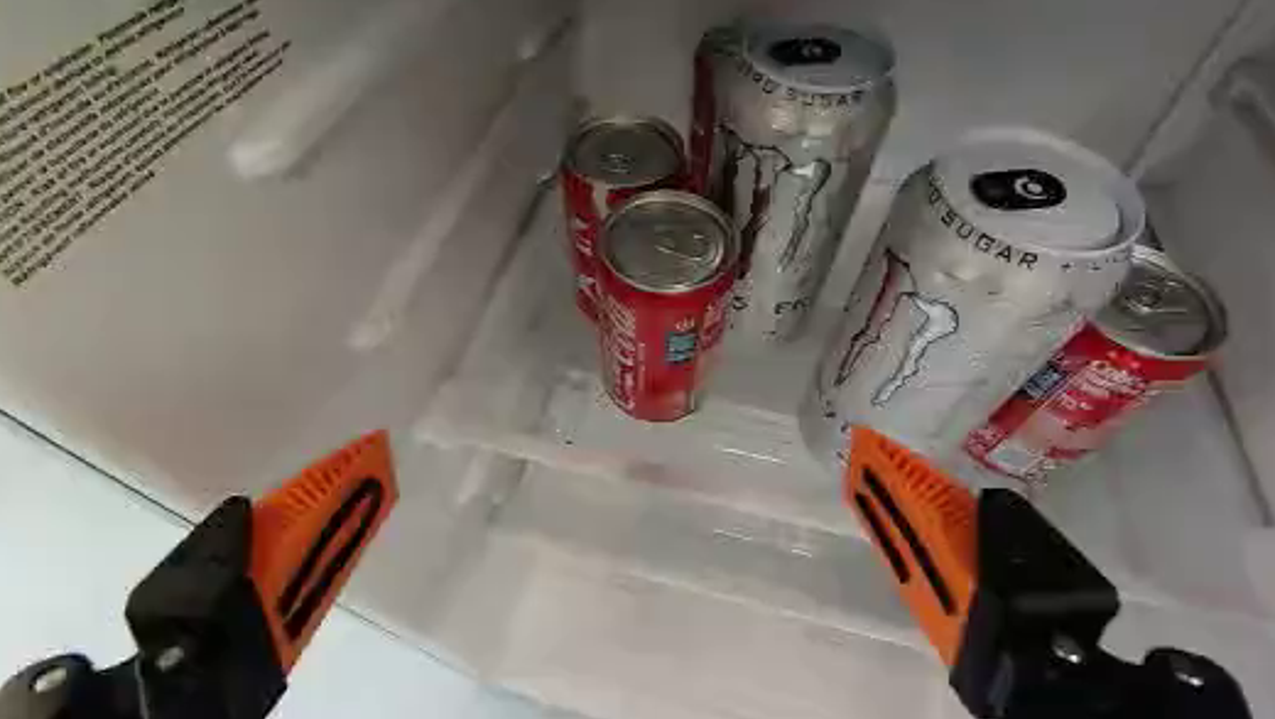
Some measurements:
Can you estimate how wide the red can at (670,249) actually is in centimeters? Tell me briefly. Maybe 4.8 cm.
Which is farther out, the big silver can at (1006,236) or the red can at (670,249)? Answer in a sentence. It's the red can.
